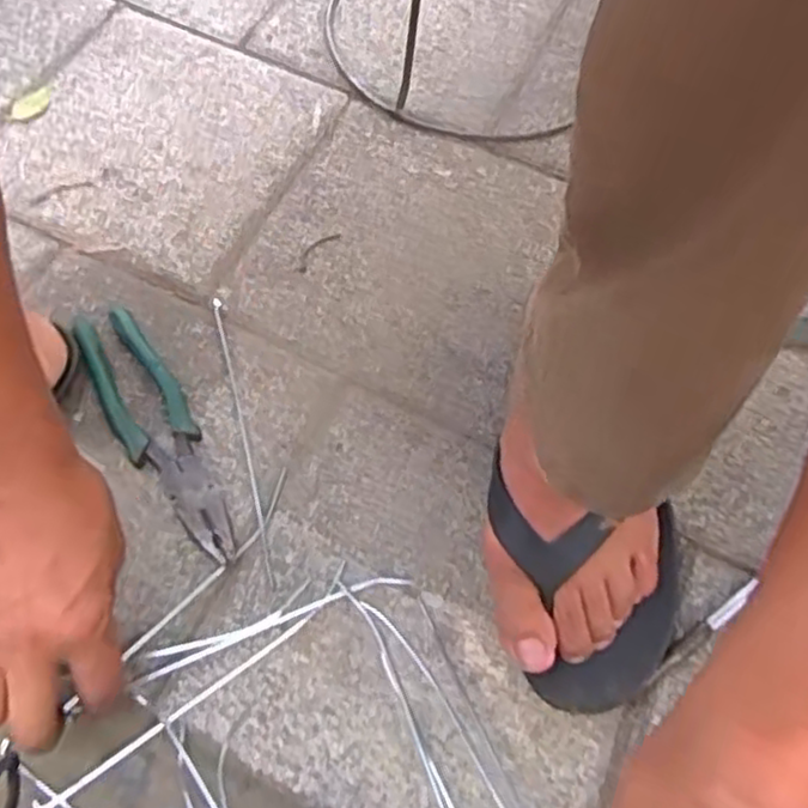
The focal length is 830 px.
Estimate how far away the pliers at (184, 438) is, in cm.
56.8
